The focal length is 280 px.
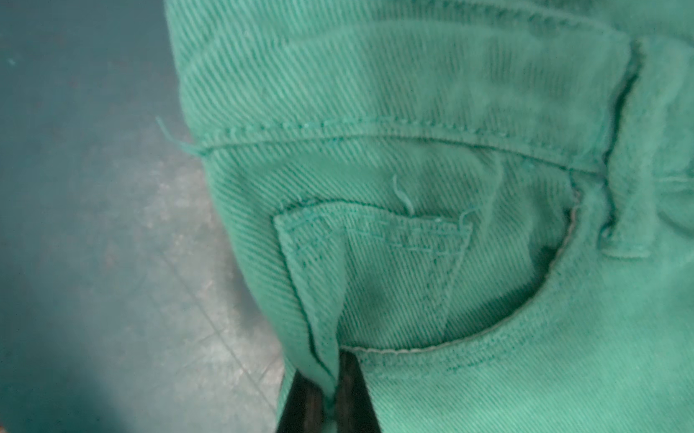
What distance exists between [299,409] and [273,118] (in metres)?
0.070

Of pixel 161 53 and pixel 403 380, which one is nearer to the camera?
pixel 161 53

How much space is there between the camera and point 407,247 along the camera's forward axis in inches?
3.31

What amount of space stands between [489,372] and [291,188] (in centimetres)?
8.4

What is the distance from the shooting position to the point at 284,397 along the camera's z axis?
9.8 centimetres

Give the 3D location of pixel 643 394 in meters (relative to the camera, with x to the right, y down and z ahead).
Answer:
(0.101, 0.057, 0.102)

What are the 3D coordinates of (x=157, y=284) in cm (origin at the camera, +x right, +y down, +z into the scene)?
(-6.0, 2.0, 8.6)

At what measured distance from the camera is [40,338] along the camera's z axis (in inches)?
3.43

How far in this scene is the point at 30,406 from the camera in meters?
0.093

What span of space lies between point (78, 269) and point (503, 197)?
0.428 feet

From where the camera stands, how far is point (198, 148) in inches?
2.97

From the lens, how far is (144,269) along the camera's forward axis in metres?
0.084

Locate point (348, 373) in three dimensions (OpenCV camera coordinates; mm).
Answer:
(0, 43, 82)

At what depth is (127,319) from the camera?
0.088 metres

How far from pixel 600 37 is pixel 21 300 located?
0.611 feet

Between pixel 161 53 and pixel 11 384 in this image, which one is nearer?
pixel 161 53

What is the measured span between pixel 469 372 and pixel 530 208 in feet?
0.170

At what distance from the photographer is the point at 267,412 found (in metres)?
0.101

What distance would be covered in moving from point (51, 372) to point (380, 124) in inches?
5.22

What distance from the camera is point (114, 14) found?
6.7 centimetres
